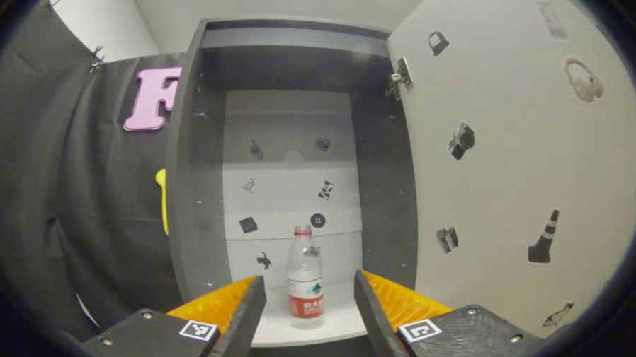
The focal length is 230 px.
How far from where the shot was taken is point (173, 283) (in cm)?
58.0

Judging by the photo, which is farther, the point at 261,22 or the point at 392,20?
the point at 392,20

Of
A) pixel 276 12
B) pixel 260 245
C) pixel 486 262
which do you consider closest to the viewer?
pixel 486 262

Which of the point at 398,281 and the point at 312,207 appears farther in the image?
the point at 312,207

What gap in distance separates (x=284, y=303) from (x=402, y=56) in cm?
65.7

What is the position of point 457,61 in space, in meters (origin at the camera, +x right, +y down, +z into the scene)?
(0.192, -0.174, 0.223)

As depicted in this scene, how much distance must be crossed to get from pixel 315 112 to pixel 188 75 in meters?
0.426

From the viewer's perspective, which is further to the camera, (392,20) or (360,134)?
(392,20)

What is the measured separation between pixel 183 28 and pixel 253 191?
7.964ft

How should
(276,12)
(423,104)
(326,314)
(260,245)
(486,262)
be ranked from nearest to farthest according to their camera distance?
1. (486,262)
2. (423,104)
3. (326,314)
4. (260,245)
5. (276,12)

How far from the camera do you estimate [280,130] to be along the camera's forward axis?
613mm

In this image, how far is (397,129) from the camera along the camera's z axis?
42.1 centimetres

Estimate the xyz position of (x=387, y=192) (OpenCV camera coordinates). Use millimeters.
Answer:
(151, 37, 478)

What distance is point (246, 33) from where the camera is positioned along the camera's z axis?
1.085 ft

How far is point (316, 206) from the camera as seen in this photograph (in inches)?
23.78

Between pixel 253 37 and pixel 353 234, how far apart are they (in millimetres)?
597

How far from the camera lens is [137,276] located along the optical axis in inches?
21.34

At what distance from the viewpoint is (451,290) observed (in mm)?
246

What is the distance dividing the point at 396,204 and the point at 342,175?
222 mm

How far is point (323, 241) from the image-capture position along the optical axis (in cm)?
59.5

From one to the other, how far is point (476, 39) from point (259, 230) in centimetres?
63.2

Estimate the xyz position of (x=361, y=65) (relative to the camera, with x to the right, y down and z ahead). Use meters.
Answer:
(0.100, -0.284, 0.439)

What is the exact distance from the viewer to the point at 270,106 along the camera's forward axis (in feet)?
2.026
